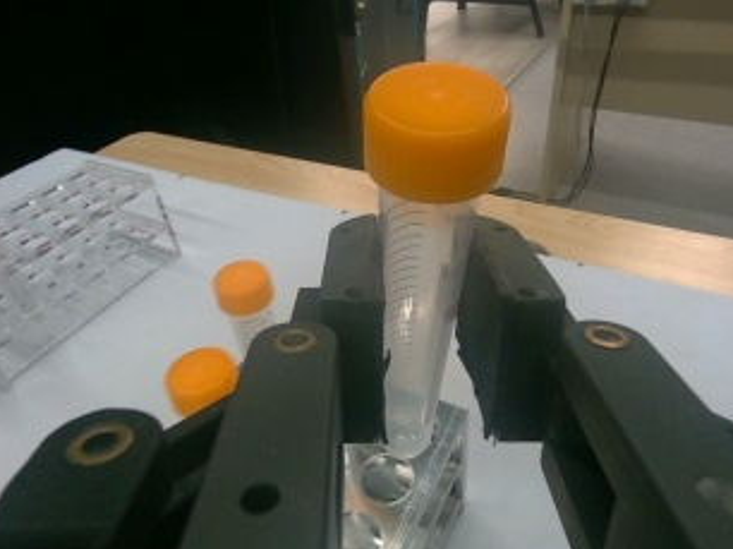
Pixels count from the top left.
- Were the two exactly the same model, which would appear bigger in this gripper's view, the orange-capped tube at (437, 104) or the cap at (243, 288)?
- the orange-capped tube
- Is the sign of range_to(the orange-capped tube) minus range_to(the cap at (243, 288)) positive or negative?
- negative
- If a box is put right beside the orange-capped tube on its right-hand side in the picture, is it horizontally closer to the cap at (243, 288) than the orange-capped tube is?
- no
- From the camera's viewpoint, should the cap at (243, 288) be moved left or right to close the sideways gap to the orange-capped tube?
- right
